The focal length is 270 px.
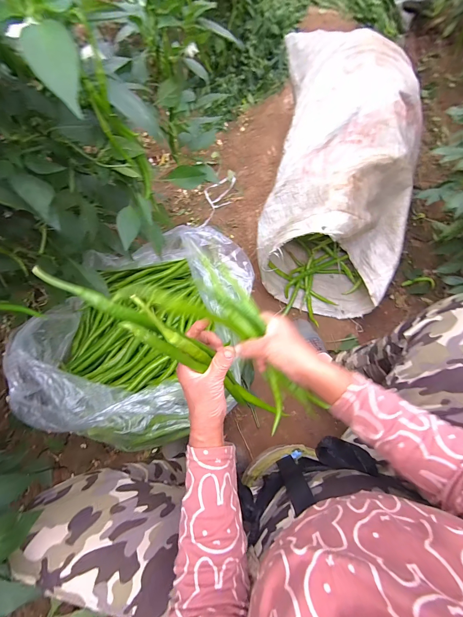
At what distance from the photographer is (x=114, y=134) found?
1.047 ft

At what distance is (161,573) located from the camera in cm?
34.9

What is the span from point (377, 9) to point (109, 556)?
8.298ft

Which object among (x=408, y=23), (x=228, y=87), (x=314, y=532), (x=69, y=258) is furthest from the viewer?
(x=408, y=23)

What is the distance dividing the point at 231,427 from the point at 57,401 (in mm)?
431

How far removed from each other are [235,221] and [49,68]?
0.933 meters

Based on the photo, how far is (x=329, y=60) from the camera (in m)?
0.790

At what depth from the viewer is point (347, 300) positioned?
84.8cm

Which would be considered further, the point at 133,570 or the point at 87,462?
the point at 87,462

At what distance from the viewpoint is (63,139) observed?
12.18 inches

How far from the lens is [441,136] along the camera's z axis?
1.324 m

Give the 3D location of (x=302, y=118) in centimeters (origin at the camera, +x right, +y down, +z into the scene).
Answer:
(21.1, -56.8, 81.8)

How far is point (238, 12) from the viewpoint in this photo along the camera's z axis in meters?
1.137

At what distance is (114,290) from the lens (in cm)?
64.0

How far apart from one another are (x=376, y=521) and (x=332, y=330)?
1.964 feet

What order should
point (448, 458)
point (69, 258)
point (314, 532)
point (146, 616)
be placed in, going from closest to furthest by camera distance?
1. point (314, 532)
2. point (448, 458)
3. point (146, 616)
4. point (69, 258)

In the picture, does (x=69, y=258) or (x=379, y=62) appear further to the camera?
(x=379, y=62)

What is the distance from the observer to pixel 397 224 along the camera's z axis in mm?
787

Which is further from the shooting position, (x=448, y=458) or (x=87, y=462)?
(x=87, y=462)

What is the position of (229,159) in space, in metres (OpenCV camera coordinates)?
(-0.008, -0.660, 1.214)

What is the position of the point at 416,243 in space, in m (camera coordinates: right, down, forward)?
(0.690, -0.241, 1.023)

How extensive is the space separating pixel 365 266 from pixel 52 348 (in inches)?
32.88

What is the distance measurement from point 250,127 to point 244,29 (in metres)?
0.593
